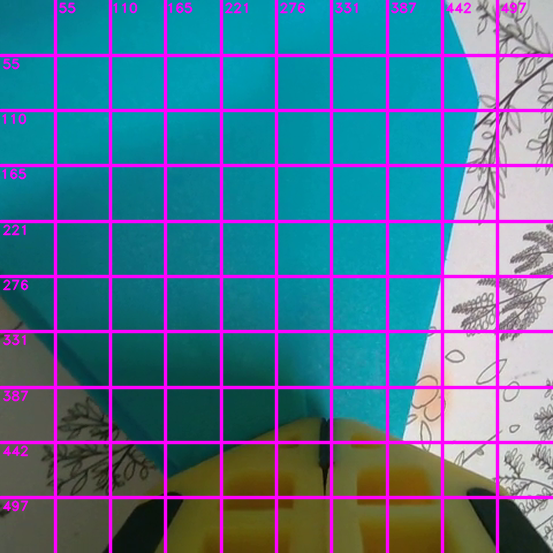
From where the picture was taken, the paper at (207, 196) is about 8 centimetres away.
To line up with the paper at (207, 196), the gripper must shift left.
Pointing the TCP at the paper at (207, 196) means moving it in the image up.
